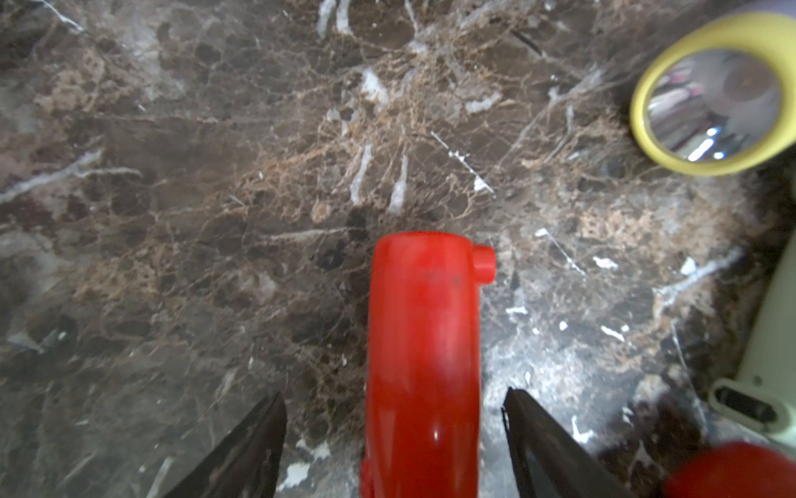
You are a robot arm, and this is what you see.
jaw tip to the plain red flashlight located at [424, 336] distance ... 1.4 in.
